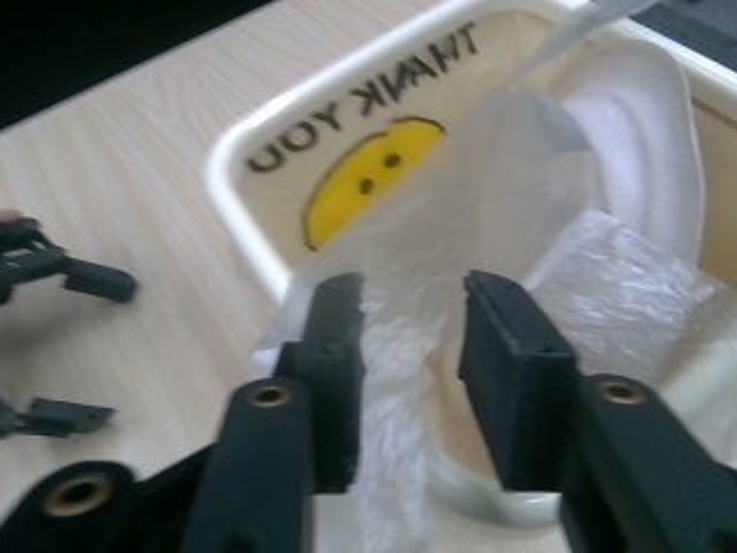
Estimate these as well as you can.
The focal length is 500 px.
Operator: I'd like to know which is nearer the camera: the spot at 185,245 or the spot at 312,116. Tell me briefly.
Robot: That's the spot at 312,116.
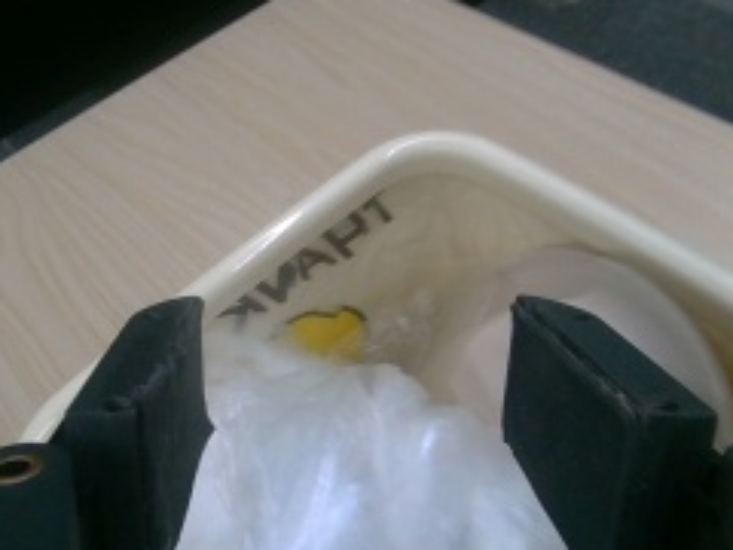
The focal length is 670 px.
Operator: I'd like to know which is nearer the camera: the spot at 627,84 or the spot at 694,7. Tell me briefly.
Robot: That's the spot at 627,84.
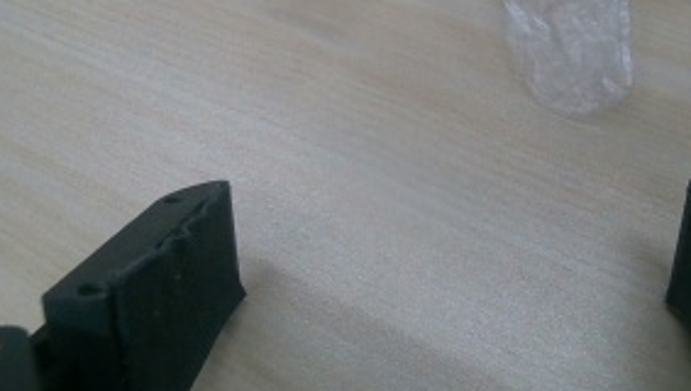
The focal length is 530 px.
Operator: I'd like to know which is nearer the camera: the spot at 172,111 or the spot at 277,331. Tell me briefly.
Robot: That's the spot at 277,331.
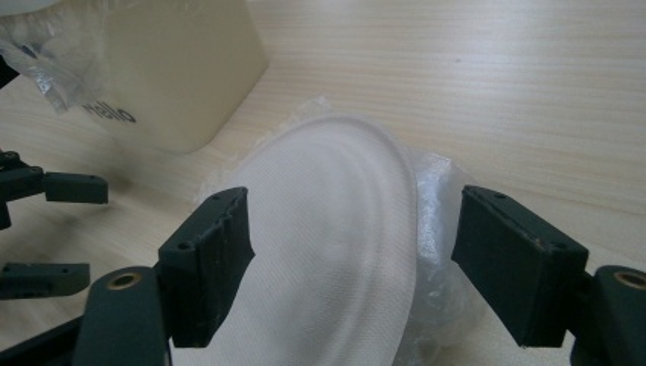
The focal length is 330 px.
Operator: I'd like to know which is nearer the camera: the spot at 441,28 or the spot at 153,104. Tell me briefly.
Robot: That's the spot at 153,104.
